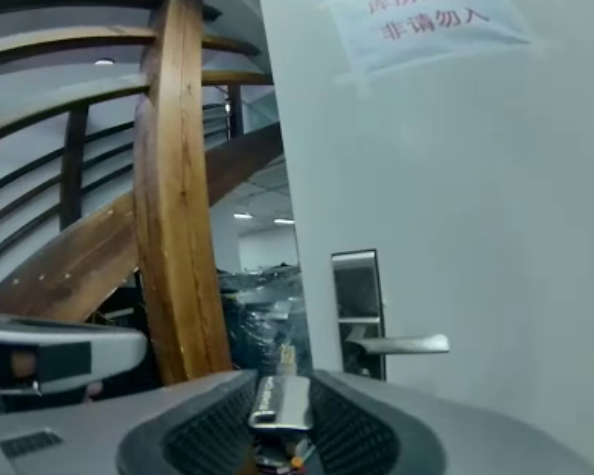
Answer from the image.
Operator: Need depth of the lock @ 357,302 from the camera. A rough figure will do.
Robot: 33 cm.
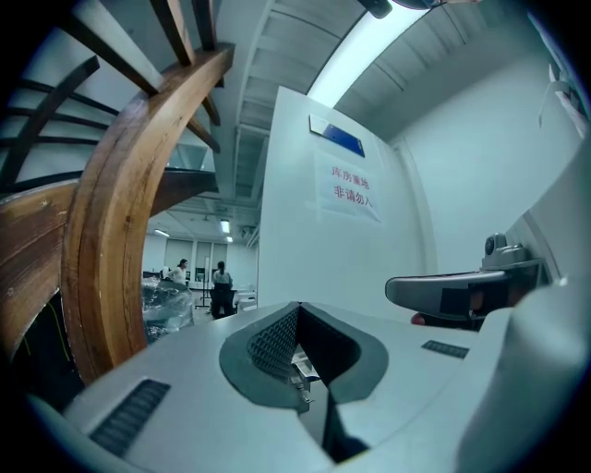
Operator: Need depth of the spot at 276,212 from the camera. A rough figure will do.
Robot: 32 cm.
